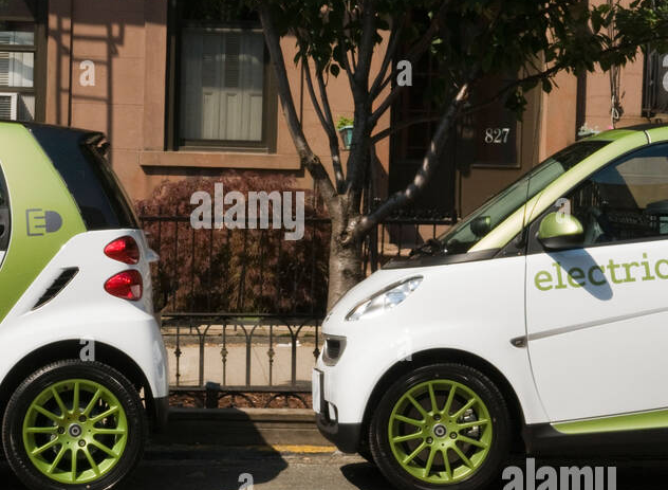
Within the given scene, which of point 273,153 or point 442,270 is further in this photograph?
point 273,153

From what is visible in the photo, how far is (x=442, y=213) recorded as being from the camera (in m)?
15.8

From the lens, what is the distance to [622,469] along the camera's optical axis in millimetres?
9293

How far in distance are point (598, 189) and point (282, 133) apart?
27.4 ft

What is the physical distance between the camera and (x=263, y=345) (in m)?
12.3

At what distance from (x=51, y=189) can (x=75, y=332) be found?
0.73m

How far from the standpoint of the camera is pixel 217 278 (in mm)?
14057

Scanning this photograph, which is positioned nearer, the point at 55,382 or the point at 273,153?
the point at 55,382

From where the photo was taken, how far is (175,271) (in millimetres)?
13322

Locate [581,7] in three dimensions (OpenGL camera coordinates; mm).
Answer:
(1770, 1694, -11661)

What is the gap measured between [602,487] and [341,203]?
3160 mm

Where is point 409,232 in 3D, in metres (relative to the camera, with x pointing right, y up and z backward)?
(0.73, 0.12, -15.73)

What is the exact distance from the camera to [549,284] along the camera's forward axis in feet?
26.8

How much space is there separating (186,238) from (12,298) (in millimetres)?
6967

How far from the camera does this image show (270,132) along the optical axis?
54.5 feet

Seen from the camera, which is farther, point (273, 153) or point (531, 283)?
point (273, 153)

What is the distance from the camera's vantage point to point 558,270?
322 inches

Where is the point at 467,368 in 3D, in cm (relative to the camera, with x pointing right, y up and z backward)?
(67, -62, -815)

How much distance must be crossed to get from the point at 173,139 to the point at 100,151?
800 centimetres

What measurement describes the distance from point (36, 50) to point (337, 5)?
6.44 meters

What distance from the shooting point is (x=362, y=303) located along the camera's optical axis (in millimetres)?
8439
